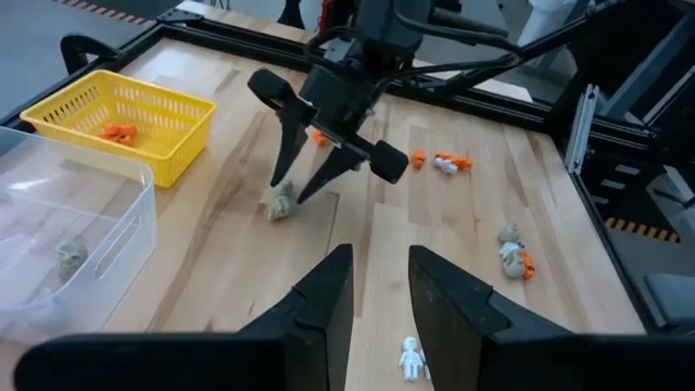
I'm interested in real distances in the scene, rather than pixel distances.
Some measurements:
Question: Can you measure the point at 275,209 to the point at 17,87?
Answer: 87.1 inches

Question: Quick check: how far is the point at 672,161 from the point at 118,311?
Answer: 35.3 inches

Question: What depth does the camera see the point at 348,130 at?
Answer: 14.4 inches

